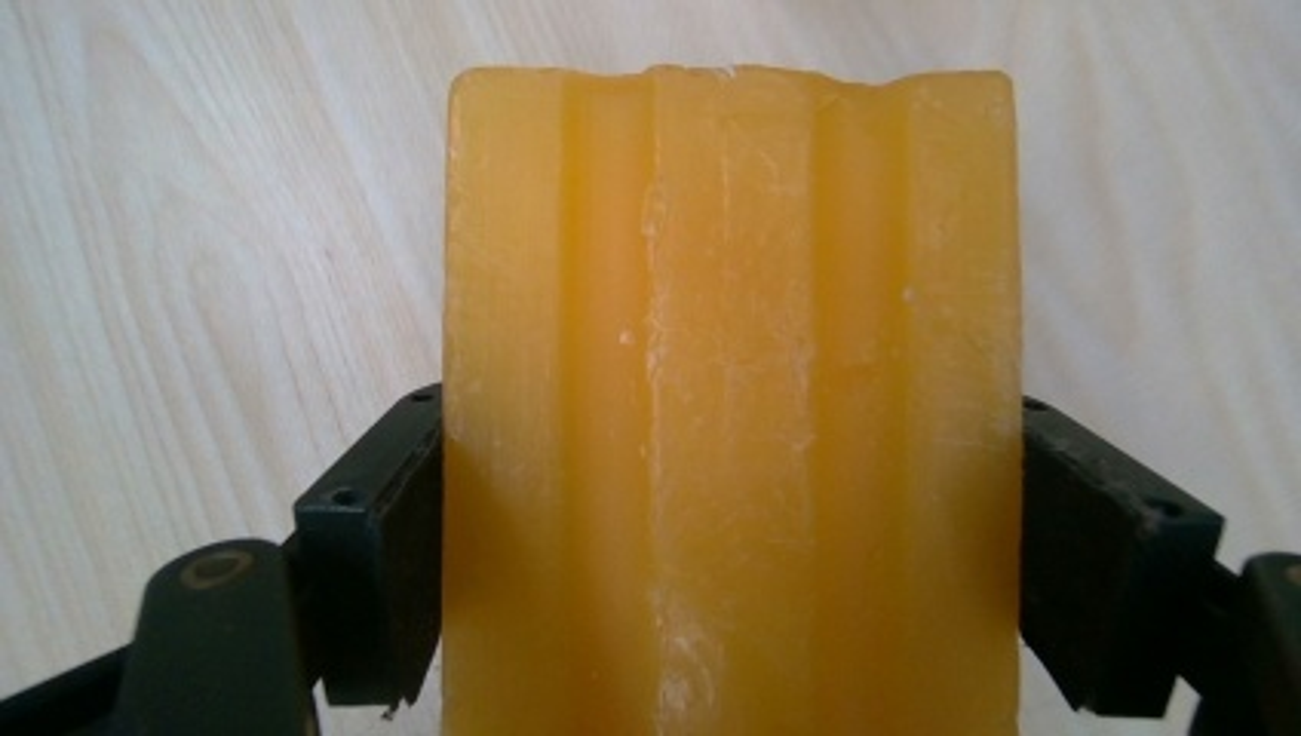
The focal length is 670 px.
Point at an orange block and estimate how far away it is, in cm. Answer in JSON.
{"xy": [728, 415], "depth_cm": 7.6}
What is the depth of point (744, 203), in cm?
7.6
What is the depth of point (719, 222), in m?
0.076
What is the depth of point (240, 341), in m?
0.133
